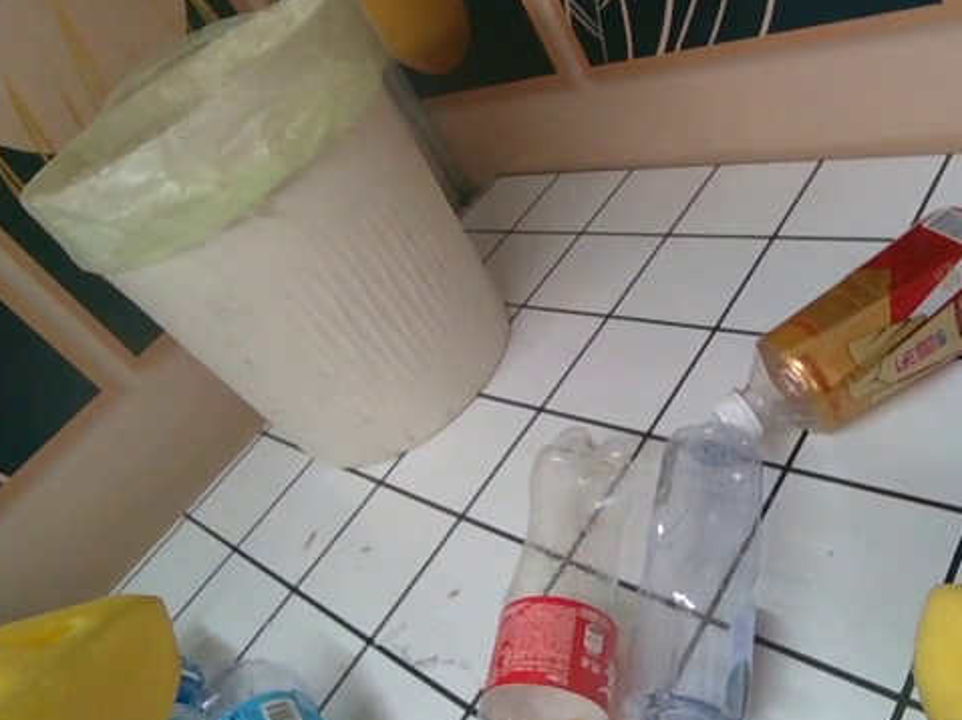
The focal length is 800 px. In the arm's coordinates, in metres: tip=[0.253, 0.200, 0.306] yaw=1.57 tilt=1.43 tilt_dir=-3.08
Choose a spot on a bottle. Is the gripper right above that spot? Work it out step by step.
Bottle: pixel (552, 672)
Where the gripper would land: below the image
Error right in the image ≈ -0.106 m
Error up in the image ≈ 0.155 m
Image right, in the arm's axes = (cos(yaw), sin(yaw)) = (cos(1.57), sin(1.57)) = (0.001, 1.000)
Image up, in the arm's axes = (-sin(yaw), cos(yaw)) = (-1.000, 0.001)
Move = error right × image right + error up × image up = -0.106 × (0.001, 1.000) + 0.155 × (-1.000, 0.001) = (-0.155, -0.106) m
Target = tip + move = (0.253, 0.200) + (-0.155, -0.106) = (0.098, 0.094) m
Length of the move = √((-0.155)² + (-0.106)²) = 0.188 m
Lined up (within 0.02 m)? 0.188 ≥ 0.02, so no
